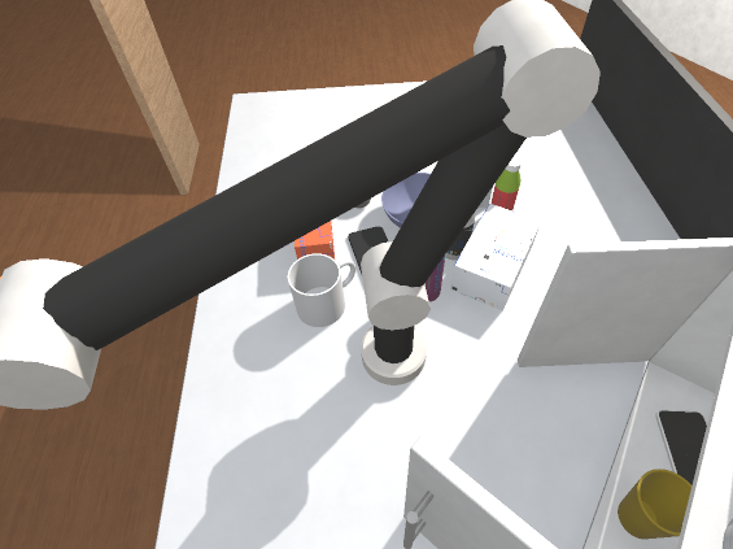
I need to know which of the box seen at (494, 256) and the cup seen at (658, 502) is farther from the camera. The box
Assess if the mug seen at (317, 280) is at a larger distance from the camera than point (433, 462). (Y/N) Y
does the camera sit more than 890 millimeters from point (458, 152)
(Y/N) N
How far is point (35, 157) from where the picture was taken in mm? Around 2382 millimeters
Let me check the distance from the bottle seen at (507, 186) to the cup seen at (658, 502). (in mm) Around 553 millimeters
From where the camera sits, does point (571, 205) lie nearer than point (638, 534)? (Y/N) N
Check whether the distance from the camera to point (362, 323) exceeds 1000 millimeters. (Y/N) N
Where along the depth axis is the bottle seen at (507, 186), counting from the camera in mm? Around 891 millimeters
